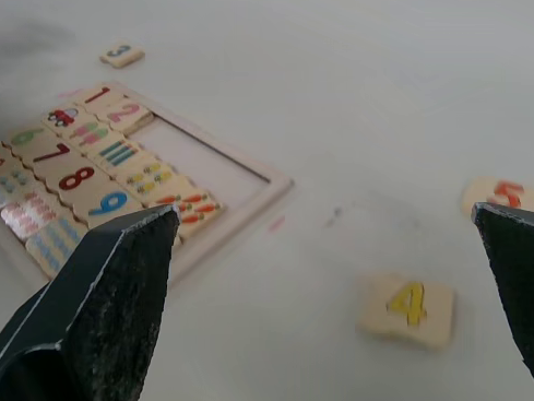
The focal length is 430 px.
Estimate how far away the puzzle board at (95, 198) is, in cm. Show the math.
True size ≈ 12.9 cm
Edge pixels: (11, 260), (196, 126)
Apparent size = sqrt((196 - 11)^2 + (260 - 126)^2) = 228 px
Depth = focal length * true size / apparent size = 430 * 12.9 / 228 = 24.3 cm
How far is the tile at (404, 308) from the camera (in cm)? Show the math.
True size ≈ 3.4 cm
Edge pixels: (365, 300), (451, 319)
Apparent size = sqrt((451 - 365)^2 + (319 - 300)^2) = 88 px
Depth = focal length * true size / apparent size = 430 * 3.4 / 88 = 16.6 cm
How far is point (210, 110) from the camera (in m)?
0.290
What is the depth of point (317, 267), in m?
0.191
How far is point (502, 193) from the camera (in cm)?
20.7
